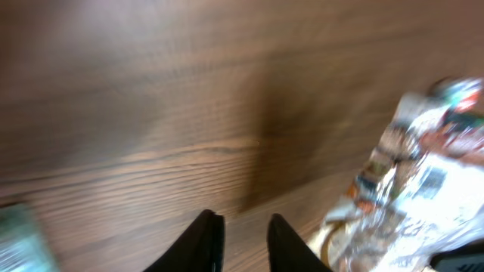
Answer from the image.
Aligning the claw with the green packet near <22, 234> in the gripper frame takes 5.6 inches left and 2.1 inches down.
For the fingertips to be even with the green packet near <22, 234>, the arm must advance 1.7 inches.
